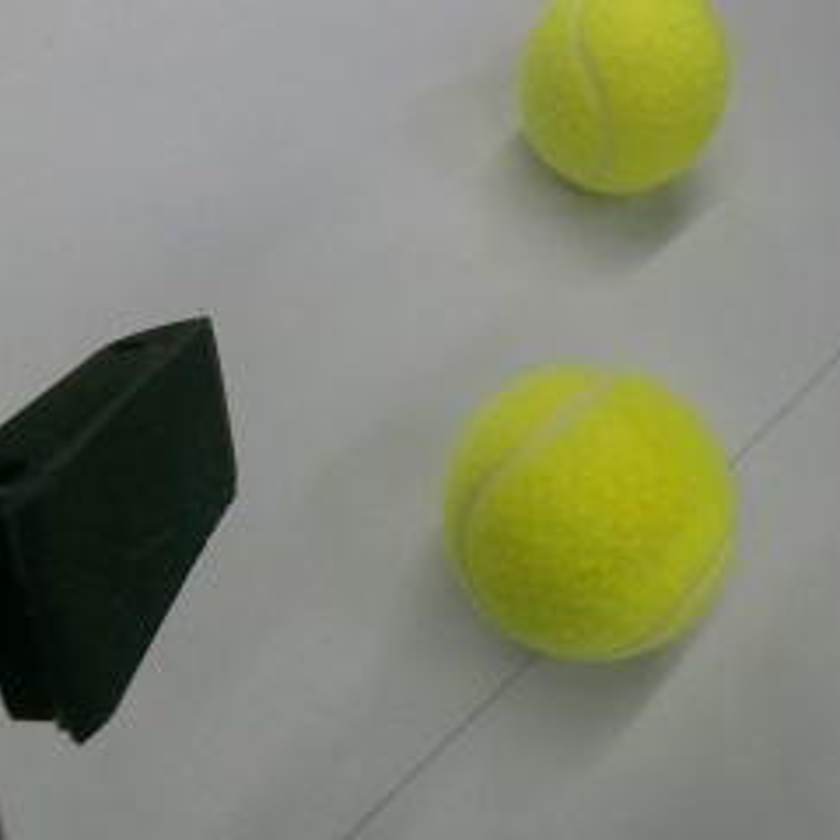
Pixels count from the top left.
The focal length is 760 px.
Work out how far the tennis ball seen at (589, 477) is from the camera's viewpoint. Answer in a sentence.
The z-distance from the camera to the tennis ball seen at (589, 477) is 5.8 inches.
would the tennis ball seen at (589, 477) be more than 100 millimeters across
no
